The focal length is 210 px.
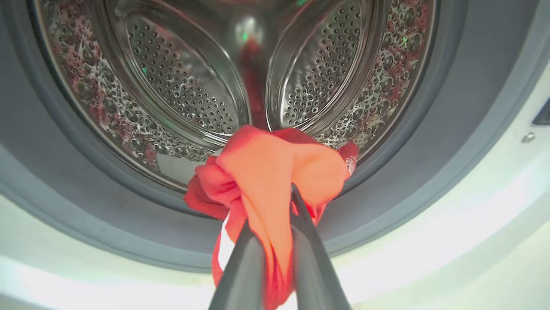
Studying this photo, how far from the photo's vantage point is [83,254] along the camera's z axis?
0.139 m

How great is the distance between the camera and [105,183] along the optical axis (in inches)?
6.28

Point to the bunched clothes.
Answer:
(275, 172)

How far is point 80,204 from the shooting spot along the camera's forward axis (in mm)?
132

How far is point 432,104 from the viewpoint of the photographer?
13.6 cm

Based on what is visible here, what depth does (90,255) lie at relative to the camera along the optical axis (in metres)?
0.141

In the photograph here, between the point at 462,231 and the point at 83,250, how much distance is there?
291mm

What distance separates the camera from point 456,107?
123mm

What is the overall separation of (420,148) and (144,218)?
213 millimetres

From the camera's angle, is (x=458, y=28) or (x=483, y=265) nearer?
(x=458, y=28)

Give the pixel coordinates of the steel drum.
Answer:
(185, 85)

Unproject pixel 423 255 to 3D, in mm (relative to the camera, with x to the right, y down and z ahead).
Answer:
(137, 94, 189)

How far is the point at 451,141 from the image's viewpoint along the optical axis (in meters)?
0.127

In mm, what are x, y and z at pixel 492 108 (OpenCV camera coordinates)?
(119, -24, 108)

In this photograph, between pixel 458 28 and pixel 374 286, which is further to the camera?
pixel 374 286

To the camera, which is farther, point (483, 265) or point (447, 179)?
point (483, 265)

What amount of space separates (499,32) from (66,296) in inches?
12.99

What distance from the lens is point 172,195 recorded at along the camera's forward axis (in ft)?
0.653

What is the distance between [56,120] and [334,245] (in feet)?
0.730
